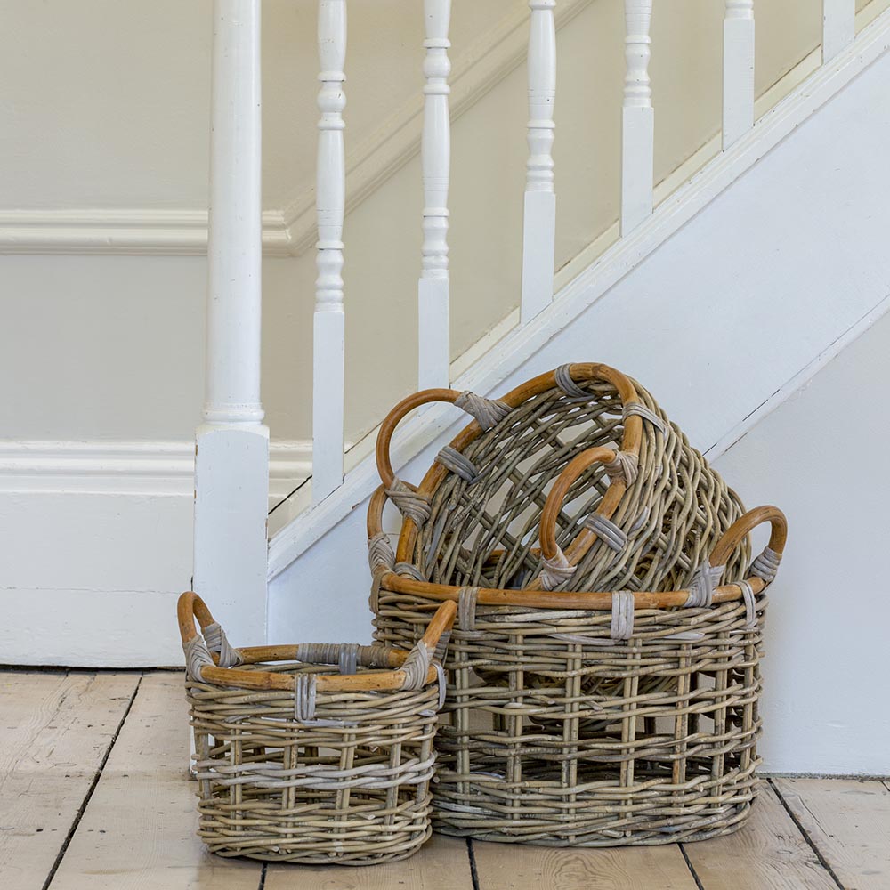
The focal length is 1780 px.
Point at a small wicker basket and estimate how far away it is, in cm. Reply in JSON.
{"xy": [314, 744], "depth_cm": 209.1}
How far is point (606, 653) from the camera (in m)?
2.146
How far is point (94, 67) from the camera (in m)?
3.084
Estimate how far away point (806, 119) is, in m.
2.479
